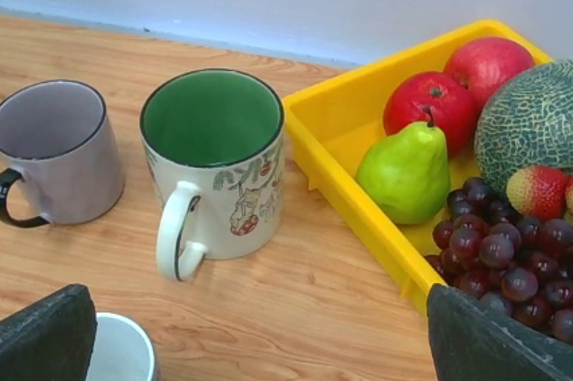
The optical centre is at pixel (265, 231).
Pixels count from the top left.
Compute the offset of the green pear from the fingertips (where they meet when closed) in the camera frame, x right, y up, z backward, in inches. 4.3, 2.5, -11.0
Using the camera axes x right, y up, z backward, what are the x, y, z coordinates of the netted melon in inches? 8.1, 3.0, -15.5
